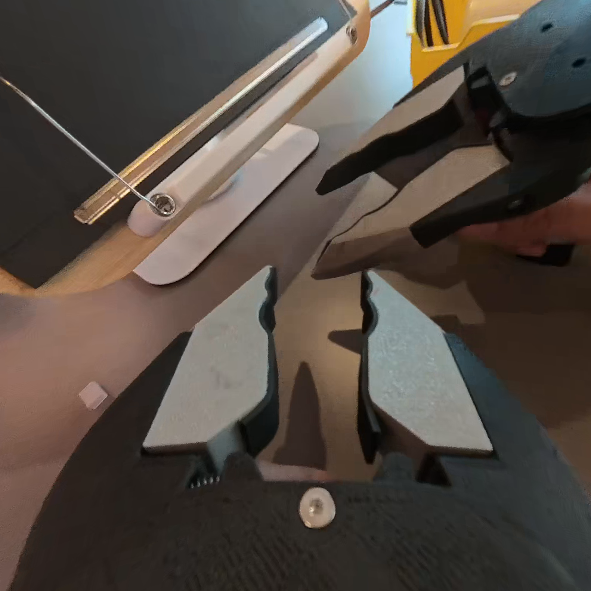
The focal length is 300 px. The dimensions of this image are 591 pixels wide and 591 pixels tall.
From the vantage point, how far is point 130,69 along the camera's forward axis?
0.526 feet

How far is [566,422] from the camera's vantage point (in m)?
0.136

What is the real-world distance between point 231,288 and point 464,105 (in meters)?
0.186

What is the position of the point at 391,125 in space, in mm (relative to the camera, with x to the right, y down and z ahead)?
(53, -92, 160)

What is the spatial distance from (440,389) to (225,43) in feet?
0.725

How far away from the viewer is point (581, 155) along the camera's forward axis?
0.280ft

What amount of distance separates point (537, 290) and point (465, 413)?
15.8cm

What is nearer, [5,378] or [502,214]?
[502,214]

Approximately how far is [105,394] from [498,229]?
26.2 cm

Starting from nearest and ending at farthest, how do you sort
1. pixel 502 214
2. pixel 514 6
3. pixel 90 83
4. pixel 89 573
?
pixel 89 573
pixel 502 214
pixel 90 83
pixel 514 6

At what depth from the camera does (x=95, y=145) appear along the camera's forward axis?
0.154 metres

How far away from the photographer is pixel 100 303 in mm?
267

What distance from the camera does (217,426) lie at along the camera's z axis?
67 mm

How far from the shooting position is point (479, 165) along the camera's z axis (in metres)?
0.109

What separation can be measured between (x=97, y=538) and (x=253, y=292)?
7.5 cm

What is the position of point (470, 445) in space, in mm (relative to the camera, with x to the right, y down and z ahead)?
(37, 31, 59)

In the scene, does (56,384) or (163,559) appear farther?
(56,384)

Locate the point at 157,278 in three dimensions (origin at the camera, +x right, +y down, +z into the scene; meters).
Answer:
(-0.112, -0.014, 0.261)

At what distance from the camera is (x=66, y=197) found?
0.150 metres

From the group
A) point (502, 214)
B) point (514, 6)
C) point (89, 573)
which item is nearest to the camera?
point (89, 573)

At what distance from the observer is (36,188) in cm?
14.4

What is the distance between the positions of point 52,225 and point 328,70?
0.190 meters

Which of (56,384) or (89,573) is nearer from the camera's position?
(89,573)
